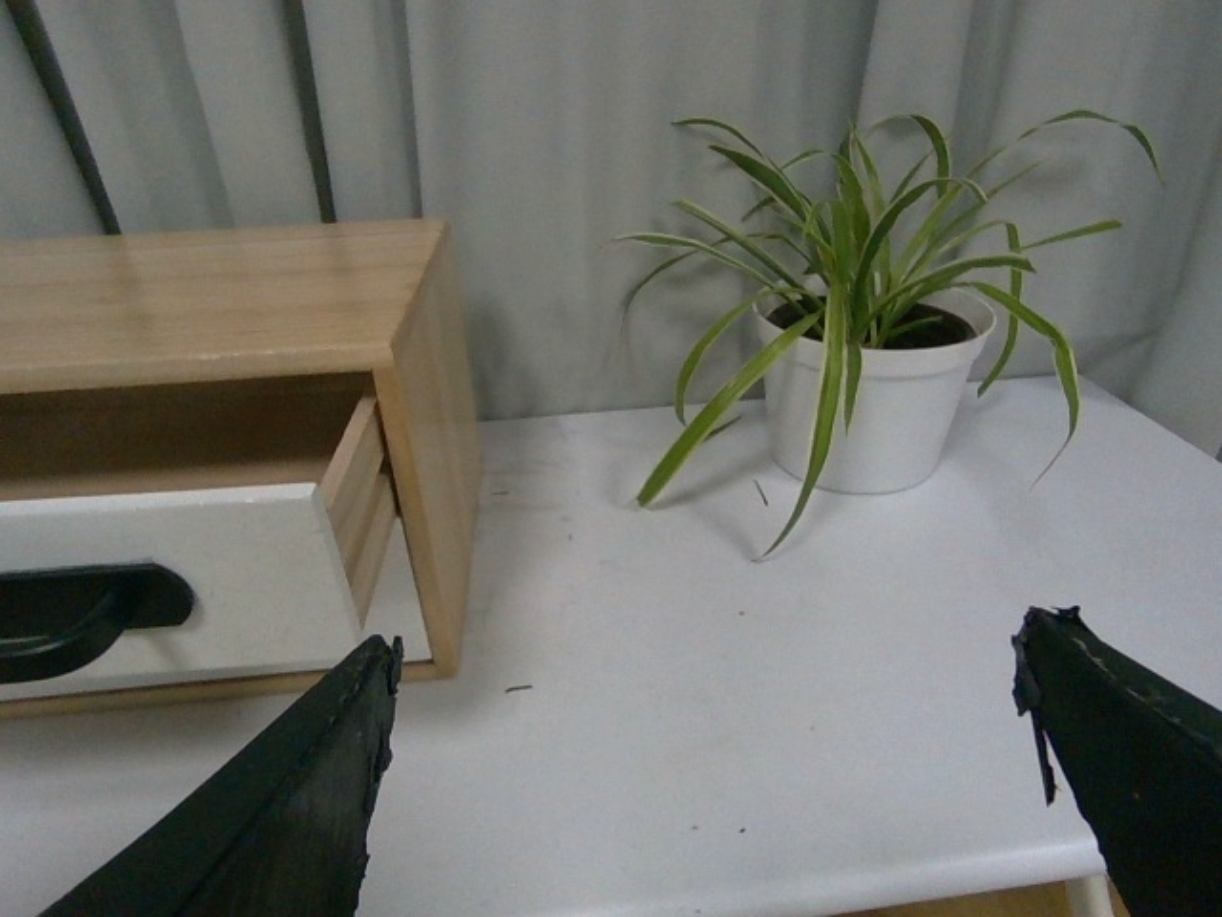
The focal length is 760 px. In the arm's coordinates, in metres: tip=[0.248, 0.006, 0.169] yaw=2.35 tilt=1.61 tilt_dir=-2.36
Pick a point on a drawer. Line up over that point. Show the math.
Drawer: pixel (174, 575)
Spot straight below the gripper: below the image
Offset right in the image: about -0.166 m
Offset up in the image: about 0.141 m
Image right, in the arm's axes = (cos(yaw), sin(yaw)) = (cos(2.35), sin(2.35)) = (-0.703, 0.711)
Image up, in the arm's axes = (-sin(yaw), cos(yaw)) = (-0.711, -0.703)
Move = offset right * image right + offset up * image up = -0.166 * (-0.703, 0.711) + 0.141 * (-0.711, -0.703) = (0.016, -0.217) m
Target = tip + move = (0.248, 0.006) + (0.016, -0.217) = (0.264, -0.211) m
Distance to move = sqrt(0.016^2 + (-0.217)^2) = 0.218 m
Lined up to begin with (within 0.02 m)? 0.218 >= 0.02, so no
